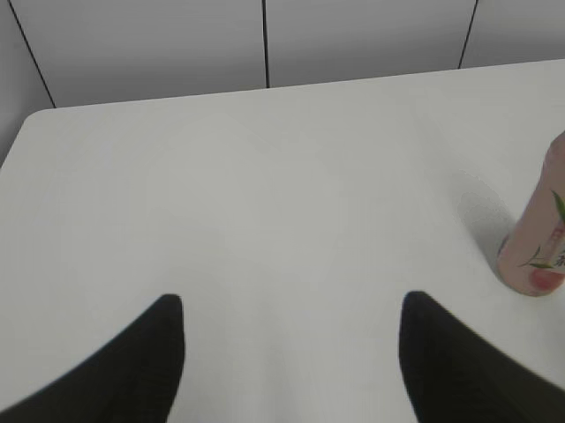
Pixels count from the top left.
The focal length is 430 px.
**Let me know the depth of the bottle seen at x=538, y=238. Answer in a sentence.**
The camera sees the bottle seen at x=538, y=238 at a depth of 37.7 cm.

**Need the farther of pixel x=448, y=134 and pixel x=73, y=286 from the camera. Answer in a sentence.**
Measured from the camera, the farther of pixel x=448, y=134 and pixel x=73, y=286 is pixel x=448, y=134.

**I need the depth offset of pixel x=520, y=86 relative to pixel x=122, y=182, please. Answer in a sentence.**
Relative to pixel x=122, y=182, pixel x=520, y=86 is further back by 16.1 cm.

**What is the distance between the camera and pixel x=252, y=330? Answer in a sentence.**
From the lens, pixel x=252, y=330 is about 39.5 cm away.

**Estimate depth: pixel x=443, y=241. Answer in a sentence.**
The scene depth at pixel x=443, y=241 is 47.0 cm.

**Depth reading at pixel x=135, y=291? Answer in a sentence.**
Relative to the camera, pixel x=135, y=291 sits at a depth of 43.0 cm.

